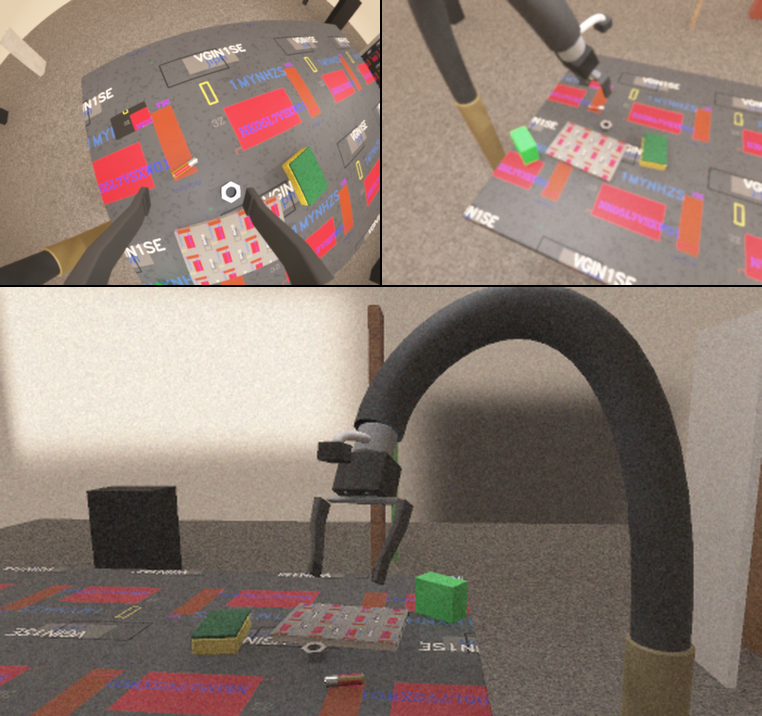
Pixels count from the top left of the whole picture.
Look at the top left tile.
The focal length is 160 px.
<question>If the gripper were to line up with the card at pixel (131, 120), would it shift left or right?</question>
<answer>left</answer>
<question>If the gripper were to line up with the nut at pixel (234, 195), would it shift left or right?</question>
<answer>right</answer>
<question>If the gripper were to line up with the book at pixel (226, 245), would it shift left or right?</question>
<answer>right</answer>
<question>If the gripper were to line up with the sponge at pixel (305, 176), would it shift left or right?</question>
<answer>right</answer>
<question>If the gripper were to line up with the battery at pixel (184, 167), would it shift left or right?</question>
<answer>left</answer>
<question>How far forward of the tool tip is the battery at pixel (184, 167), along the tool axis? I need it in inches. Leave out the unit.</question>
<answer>4.7</answer>
